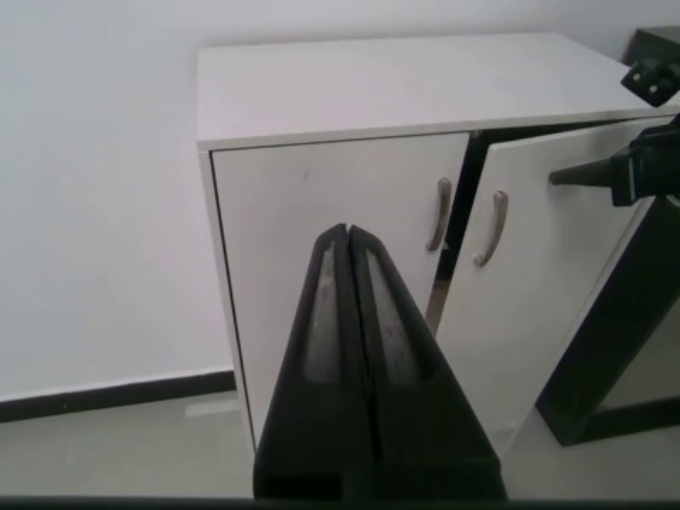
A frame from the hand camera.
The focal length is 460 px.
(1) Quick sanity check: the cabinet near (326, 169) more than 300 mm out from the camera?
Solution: yes
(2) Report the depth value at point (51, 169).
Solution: 714 mm
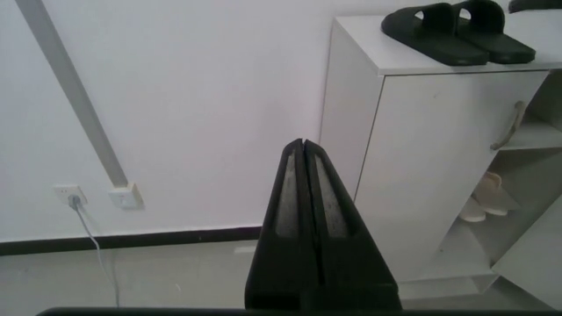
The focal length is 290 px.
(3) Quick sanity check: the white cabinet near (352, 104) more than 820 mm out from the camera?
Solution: no
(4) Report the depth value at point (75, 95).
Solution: 704 mm
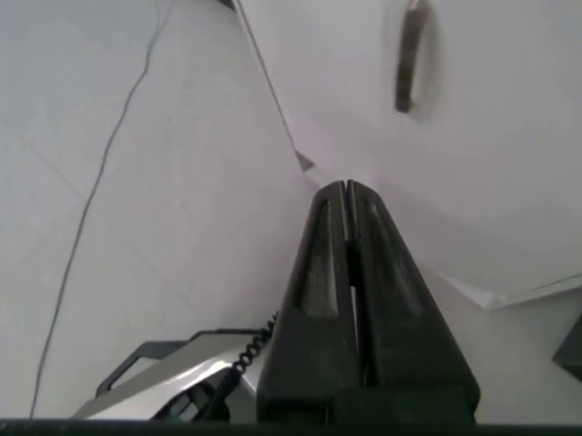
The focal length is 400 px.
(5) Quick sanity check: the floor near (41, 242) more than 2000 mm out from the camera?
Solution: no
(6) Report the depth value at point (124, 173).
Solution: 1240 mm
